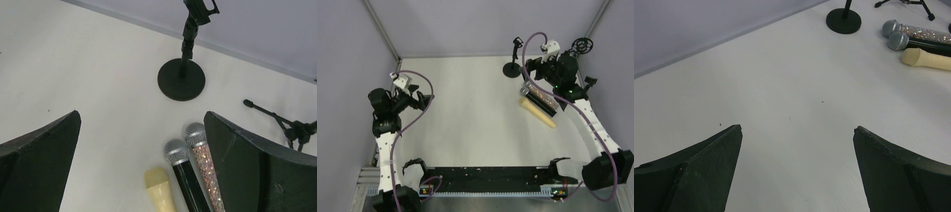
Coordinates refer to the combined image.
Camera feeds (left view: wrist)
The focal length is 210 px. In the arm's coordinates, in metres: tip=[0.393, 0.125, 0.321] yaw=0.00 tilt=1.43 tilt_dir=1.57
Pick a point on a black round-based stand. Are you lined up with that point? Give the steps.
Black round-based stand: at (181, 79)
Spot straight below the gripper: (146, 176)
Error right in the image ≈ 0.083 m
Error up in the image ≈ 0.213 m
Image right, in the arm's axes = (cos(yaw), sin(yaw)) = (cos(0.00), sin(0.00)) = (1.000, 0.000)
Image up, in the arm's axes = (-sin(yaw), cos(yaw)) = (0.000, 1.000)
Move = error right * image right + error up * image up = 0.083 * (1.000, 0.000) + 0.213 * (0.000, 1.000) = (0.083, 0.213) m
New position = tip + move = (0.393, 0.125) + (0.083, 0.213) = (0.476, 0.338) m
Distance to move = sqrt(0.083^2 + 0.213^2) = 0.229 m
Lined up (within 0.02 m)? 0.229 >= 0.02, so no
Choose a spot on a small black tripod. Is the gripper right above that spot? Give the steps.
Small black tripod: at (290, 124)
Spot straight below the gripper: (146, 176)
Error right in the image ≈ 0.279 m
Error up in the image ≈ 0.086 m
Image right, in the arm's axes = (cos(yaw), sin(yaw)) = (cos(0.00), sin(0.00)) = (1.000, 0.000)
Image up, in the arm's axes = (-sin(yaw), cos(yaw)) = (0.000, 1.000)
Move = error right * image right + error up * image up = 0.279 * (1.000, 0.000) + 0.086 * (0.000, 1.000) = (0.279, 0.086) m
New position = tip + move = (0.393, 0.125) + (0.279, 0.086) = (0.672, 0.211) m
Distance to move = sqrt(0.279^2 + 0.086^2) = 0.292 m
Lined up (within 0.02 m)? 0.292 >= 0.02, so no
